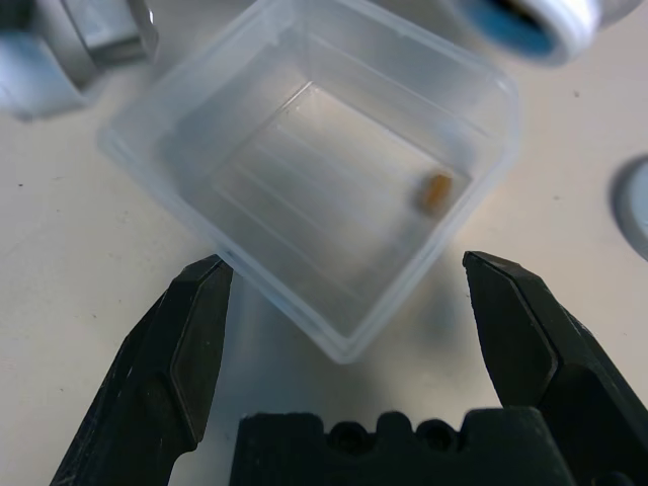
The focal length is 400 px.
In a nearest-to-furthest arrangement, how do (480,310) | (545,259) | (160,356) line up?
(160,356) → (480,310) → (545,259)

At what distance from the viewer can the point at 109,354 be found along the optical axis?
0.516ft

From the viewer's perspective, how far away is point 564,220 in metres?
0.163

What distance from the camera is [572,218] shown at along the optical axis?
163mm

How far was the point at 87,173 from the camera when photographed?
0.655ft

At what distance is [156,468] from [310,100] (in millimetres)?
179

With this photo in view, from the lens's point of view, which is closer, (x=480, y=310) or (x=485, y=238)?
(x=480, y=310)

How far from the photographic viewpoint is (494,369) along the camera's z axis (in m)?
0.105

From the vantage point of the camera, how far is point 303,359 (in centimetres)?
15.1

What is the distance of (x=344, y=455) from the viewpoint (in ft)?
0.190

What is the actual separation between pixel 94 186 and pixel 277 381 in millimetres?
132

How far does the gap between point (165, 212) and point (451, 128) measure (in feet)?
0.456

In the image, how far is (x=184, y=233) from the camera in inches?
7.03

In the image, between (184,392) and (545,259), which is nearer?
(184,392)

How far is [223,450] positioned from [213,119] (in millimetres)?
152

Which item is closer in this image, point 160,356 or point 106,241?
point 160,356

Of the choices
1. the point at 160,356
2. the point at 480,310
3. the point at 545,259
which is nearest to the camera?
the point at 160,356

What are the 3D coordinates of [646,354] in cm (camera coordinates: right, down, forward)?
(11.5, 3.9, 13.8)

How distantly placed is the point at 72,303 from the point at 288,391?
100mm

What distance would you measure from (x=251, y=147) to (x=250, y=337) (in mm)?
93

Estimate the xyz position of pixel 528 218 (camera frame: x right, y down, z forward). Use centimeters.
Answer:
(8.8, -1.0, 16.5)

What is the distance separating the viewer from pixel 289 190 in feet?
0.601

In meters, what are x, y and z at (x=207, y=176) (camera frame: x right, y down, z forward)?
(-0.053, -0.032, 0.191)
